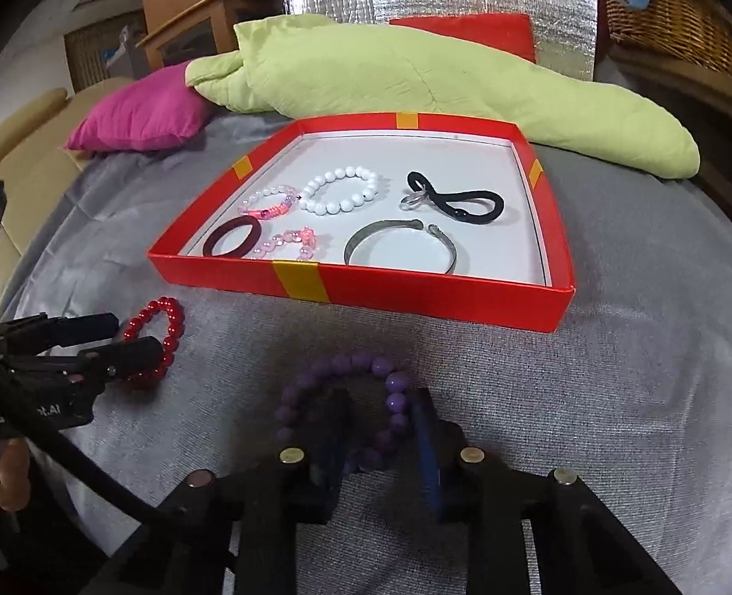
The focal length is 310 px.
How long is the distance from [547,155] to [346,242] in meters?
0.28

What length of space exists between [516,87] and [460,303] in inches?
13.39

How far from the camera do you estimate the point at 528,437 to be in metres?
0.10

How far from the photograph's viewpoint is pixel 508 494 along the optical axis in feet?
0.19

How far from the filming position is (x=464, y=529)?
0.281ft

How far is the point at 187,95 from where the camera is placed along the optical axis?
17.13 inches

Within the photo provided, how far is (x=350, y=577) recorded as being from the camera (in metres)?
0.08

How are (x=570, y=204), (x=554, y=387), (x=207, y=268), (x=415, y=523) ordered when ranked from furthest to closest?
(x=570, y=204)
(x=207, y=268)
(x=554, y=387)
(x=415, y=523)

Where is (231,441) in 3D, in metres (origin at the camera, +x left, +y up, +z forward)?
(0.062, -0.064, 0.120)

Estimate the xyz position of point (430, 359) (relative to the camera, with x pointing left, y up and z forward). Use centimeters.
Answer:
(-2.9, -2.8, 13.4)

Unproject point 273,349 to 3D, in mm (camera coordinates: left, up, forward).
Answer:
(47, -26, 150)

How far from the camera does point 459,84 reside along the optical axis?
0.31m

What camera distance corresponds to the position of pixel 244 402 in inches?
5.21

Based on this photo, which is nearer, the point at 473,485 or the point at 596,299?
the point at 473,485

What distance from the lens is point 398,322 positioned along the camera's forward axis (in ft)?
0.49

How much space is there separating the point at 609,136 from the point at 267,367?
1.457 ft

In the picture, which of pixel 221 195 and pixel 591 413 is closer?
pixel 591 413

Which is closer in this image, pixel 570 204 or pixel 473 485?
pixel 473 485

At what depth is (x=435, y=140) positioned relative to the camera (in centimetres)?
30.3

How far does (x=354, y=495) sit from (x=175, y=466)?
3.59 inches

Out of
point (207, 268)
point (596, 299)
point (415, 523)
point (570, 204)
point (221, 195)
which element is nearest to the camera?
point (415, 523)

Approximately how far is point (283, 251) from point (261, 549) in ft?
0.57

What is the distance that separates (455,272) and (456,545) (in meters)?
0.13
